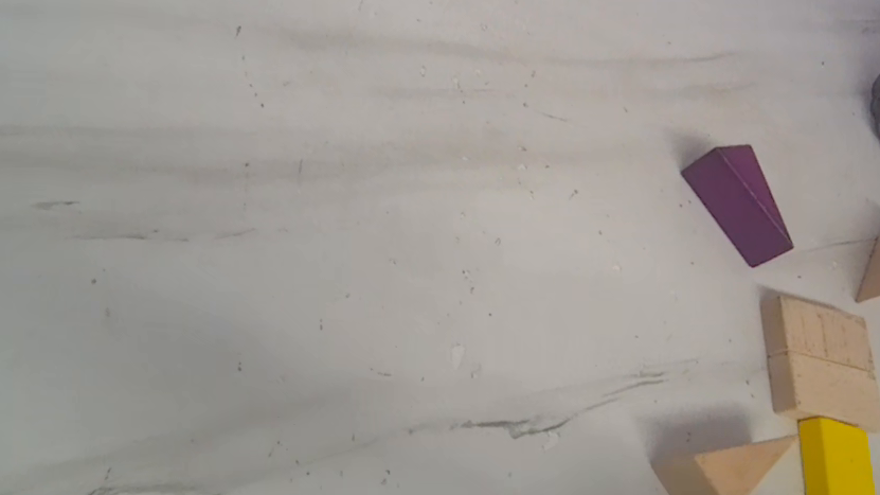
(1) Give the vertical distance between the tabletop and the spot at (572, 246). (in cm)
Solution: 0.0
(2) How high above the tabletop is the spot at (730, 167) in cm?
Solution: 2.6
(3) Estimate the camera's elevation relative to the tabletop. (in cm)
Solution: 27.7
